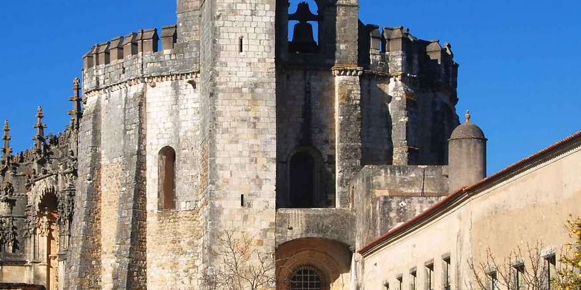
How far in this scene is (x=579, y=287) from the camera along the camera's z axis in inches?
766

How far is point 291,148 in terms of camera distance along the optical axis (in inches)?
1840

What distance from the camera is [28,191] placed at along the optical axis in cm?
5960

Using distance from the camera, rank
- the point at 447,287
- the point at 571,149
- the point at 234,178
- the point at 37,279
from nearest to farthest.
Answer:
the point at 571,149 < the point at 447,287 < the point at 234,178 < the point at 37,279

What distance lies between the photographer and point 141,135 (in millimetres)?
47464

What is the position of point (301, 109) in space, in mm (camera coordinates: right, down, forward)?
(349, -1125, 46858)

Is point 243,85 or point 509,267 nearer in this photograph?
point 509,267

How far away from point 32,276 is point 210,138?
14.5 meters

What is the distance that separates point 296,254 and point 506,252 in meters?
16.8

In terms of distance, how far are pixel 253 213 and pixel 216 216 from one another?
1.15 m

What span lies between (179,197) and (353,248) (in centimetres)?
600

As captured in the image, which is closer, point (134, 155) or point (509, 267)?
point (509, 267)

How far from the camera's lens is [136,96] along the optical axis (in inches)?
1886

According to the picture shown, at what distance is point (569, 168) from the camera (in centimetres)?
2643

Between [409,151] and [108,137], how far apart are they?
1004 cm

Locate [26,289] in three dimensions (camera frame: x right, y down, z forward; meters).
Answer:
(-9.79, 5.36, 53.97)

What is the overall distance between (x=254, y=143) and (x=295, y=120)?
101 inches

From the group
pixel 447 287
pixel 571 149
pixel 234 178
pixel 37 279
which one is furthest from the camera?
pixel 37 279

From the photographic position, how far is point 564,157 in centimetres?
2666

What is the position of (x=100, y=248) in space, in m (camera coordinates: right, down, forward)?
(-6.34, 3.44, 48.61)

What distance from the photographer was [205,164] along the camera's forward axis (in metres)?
45.2

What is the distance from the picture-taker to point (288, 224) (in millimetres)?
44329

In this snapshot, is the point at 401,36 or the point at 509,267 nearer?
the point at 509,267
